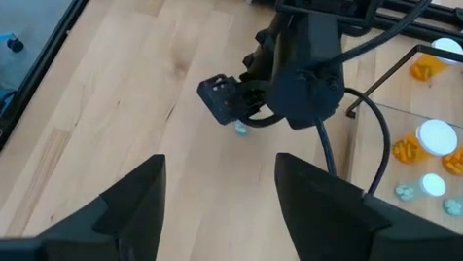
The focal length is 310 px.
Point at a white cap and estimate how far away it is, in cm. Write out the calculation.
Position in the image: (437, 137)
Opposite edges: (427, 121), (447, 153)
Apparent size = √((447 − 427)² + (153 − 121)²) = 38 px
Physical size ≈ 4.4 cm
Depth = focal length × physical size ÷ apparent size = 310 × 4.4 ÷ 38 = 35.9 cm
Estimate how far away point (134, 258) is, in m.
0.067
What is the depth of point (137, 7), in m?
0.606
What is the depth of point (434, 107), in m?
0.525
